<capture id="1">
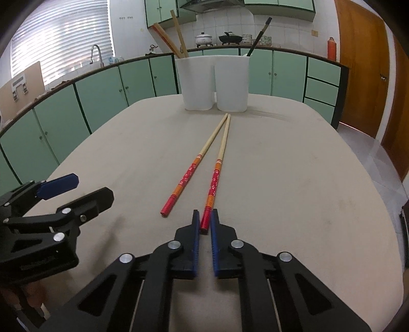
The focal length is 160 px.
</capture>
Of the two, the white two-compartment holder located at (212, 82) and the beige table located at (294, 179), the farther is the white two-compartment holder.
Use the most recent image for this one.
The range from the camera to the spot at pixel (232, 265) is three inches.
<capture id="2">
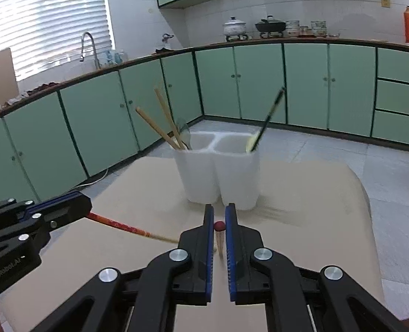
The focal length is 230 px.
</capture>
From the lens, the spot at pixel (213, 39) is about ninety-six inches away.
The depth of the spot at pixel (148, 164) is twenty-five inches.
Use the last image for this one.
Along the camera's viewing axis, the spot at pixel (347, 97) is fifty-four inches out.
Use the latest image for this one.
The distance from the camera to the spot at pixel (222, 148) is fifteen inches.
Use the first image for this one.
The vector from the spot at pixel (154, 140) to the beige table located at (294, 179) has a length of eight inches.
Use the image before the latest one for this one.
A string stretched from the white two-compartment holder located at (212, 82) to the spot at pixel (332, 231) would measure twelve inches.
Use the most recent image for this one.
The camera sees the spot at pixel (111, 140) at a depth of sixty-four inches.
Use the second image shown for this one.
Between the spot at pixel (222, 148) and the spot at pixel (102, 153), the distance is fifty-seven inches.
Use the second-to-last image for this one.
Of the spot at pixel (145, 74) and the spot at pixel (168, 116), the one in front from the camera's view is the spot at pixel (168, 116).
